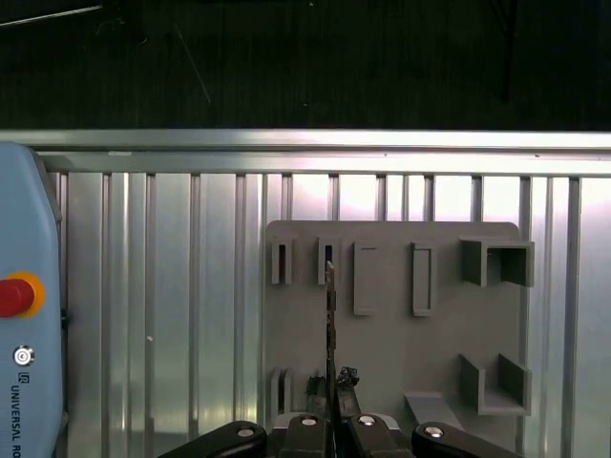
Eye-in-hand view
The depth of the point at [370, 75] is 43.5 inches.
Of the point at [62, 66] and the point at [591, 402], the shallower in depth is the point at [591, 402].
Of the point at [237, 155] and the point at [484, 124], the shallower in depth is the point at [237, 155].
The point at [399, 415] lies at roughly 12.3 inches from the camera.
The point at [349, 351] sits 12.3 inches from the camera.
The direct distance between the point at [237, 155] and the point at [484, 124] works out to 39.2 inches.
